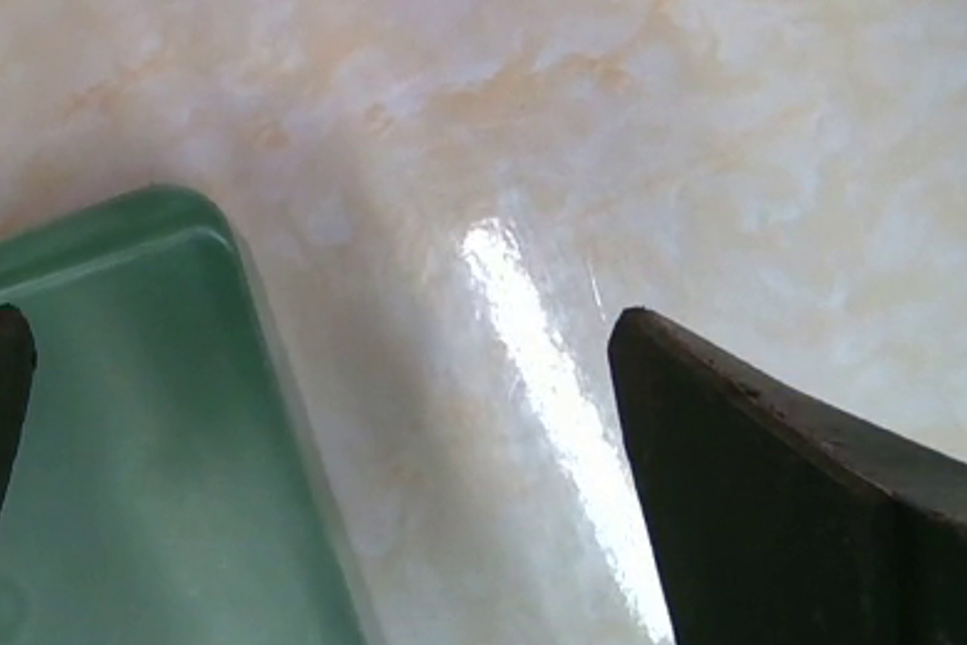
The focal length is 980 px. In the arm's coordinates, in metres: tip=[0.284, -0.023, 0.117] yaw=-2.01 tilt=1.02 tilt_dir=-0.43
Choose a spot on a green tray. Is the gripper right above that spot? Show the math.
Green tray: at (167, 636)
Spot straight below the gripper: (331, 336)
Gap right in the image ≈ -0.041 m
Gap up in the image ≈ -0.075 m
Image right, in the arm's axes = (cos(yaw), sin(yaw)) = (cos(-2.01), sin(-2.01)) = (-0.425, -0.905)
Image up, in the arm's axes = (-sin(yaw), cos(yaw)) = (0.905, -0.425)
Move = gap right × image right + gap up × image up = -0.041 × (-0.425, -0.905) + (-0.075) × (0.905, -0.425) = (-0.050, 0.069) m
New position = tip + move = (0.284, -0.023) + (-0.050, 0.069) = (0.234, 0.046) m
Distance to move = √((-0.050)² + 0.069²) = 0.085 m
Lined up (within 0.02 m)? 0.085 ≥ 0.02, so no
